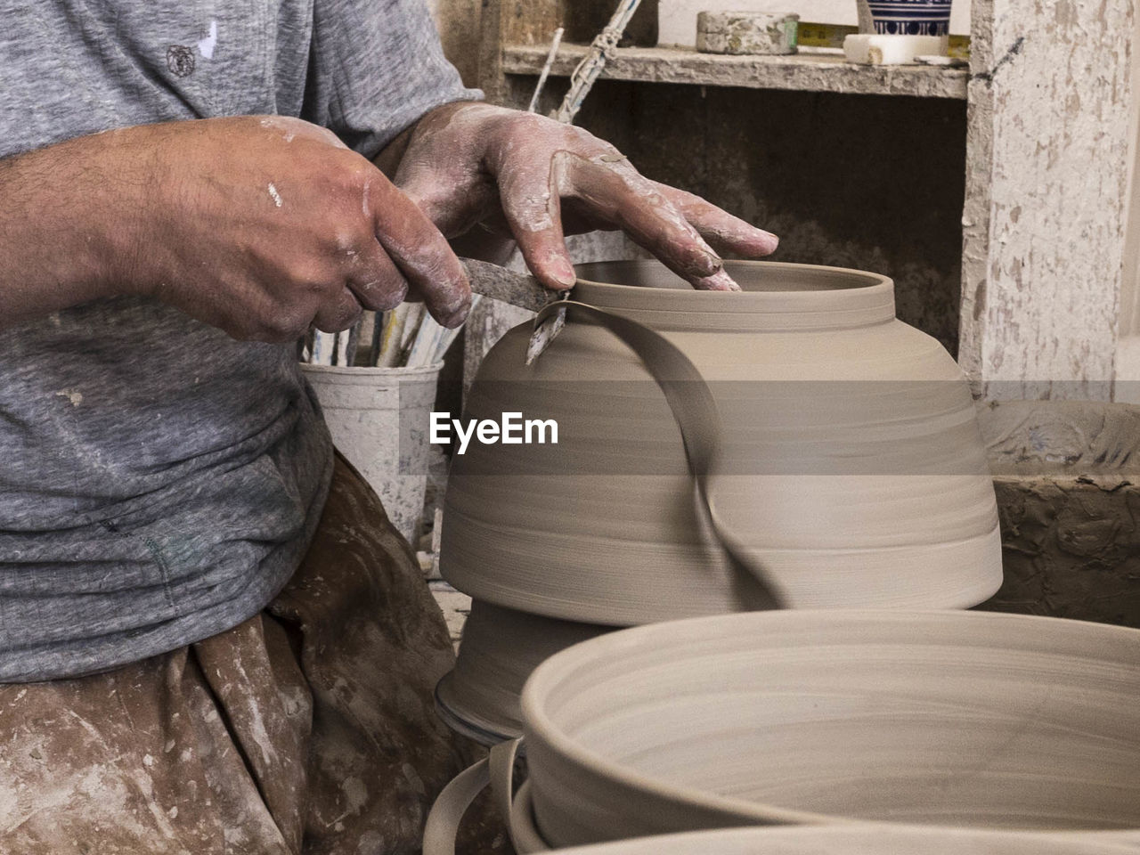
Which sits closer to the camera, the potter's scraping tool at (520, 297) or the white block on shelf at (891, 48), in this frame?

Should be the potter's scraping tool.

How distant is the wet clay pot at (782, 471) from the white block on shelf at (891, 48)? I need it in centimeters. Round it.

~90 centimeters

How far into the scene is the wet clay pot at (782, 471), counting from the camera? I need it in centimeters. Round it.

Depth: 87 centimeters.

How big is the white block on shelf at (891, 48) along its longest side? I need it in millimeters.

I'd guess 87 millimeters.

